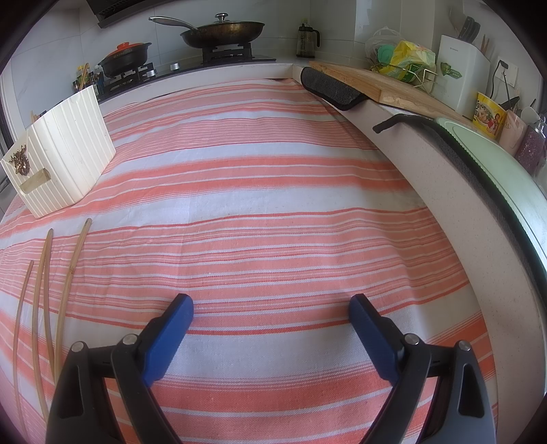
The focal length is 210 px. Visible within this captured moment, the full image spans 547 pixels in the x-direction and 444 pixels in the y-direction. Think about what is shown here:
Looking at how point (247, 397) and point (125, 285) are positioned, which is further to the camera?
point (125, 285)

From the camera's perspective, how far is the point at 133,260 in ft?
0.422

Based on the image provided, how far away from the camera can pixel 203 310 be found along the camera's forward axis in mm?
109

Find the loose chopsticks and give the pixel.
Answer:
[45,290]

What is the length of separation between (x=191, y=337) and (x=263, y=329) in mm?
40

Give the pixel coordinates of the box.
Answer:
[62, 154]

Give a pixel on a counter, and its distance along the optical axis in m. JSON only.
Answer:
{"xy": [427, 154], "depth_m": 0.127}

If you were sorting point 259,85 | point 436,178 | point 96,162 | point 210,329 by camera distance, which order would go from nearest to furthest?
point 210,329 → point 436,178 → point 96,162 → point 259,85

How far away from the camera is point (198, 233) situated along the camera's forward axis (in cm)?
14.2

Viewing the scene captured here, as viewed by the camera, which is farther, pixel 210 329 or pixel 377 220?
pixel 377 220

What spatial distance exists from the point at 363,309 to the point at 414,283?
0.056m

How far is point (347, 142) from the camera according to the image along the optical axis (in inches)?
8.85

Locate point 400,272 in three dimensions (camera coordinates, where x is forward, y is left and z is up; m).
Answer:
(0.119, -0.086, -0.024)

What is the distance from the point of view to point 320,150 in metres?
0.210

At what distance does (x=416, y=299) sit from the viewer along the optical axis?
0.347 feet

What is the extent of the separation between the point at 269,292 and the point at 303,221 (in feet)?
0.190

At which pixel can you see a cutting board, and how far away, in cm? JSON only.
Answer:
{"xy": [376, 82], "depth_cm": 20.0}

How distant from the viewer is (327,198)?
16.2 cm

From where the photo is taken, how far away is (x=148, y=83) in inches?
16.48

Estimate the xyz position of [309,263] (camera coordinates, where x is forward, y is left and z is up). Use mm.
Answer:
(127, -24, -17)

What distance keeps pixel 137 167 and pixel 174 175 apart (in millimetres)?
63
